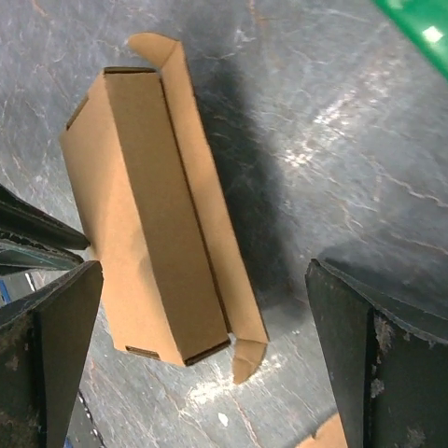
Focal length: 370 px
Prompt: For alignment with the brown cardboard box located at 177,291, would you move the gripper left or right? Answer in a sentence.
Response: The side of the gripper that the brown cardboard box located at 177,291 is on is the left.

